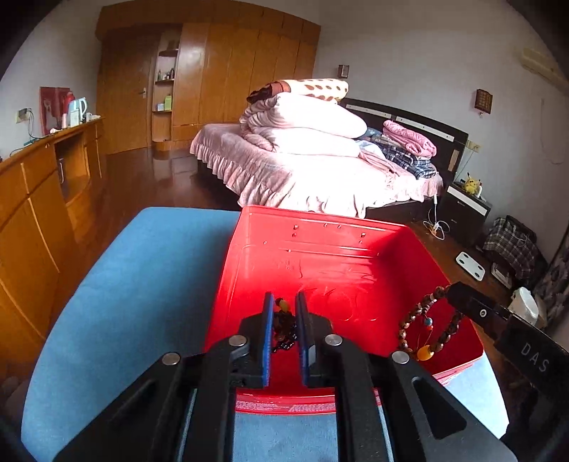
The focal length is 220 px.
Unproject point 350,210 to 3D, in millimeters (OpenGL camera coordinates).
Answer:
(332, 161, -1059)

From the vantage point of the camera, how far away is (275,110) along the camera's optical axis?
2.915ft

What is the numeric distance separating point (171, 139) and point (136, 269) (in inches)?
123.99

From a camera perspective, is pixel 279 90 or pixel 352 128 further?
pixel 352 128

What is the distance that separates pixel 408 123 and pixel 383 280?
258.6 cm

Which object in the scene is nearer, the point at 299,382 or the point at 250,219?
the point at 299,382

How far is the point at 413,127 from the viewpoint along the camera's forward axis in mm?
1957

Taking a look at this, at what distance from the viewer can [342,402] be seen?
0.147 ft

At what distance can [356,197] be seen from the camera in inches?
41.70

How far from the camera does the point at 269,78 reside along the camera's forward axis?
2734mm

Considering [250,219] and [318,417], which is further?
[250,219]

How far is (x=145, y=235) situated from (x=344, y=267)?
309mm

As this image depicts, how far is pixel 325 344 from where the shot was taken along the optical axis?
7.0 centimetres

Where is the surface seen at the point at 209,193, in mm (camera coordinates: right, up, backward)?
(-625, 412, -1728)

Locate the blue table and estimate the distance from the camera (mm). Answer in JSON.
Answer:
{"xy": [125, 284], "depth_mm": 215}

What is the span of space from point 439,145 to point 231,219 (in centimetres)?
246.5

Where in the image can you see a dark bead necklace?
(283, 329)

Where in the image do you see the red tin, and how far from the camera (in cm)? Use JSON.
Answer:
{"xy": [338, 256], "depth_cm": 32.3}

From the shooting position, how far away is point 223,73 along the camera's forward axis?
2.36 meters

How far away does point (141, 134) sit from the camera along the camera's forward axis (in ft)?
8.59
